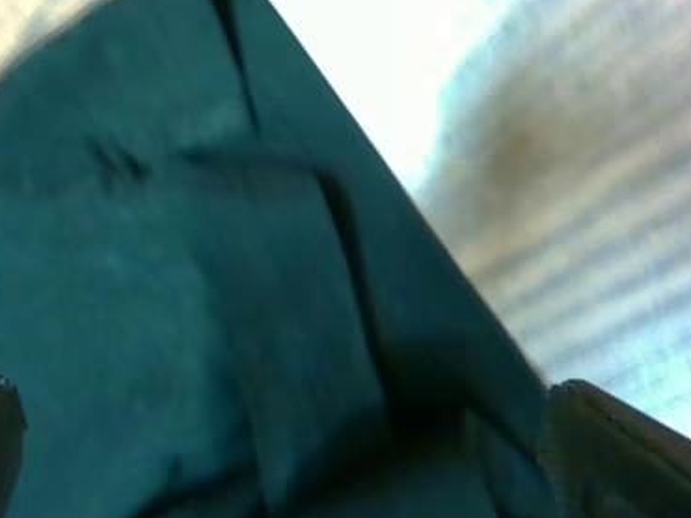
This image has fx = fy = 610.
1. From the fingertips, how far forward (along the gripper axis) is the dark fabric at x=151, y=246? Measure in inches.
approx. 2.7 in
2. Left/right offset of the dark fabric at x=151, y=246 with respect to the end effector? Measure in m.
left 0.035 m
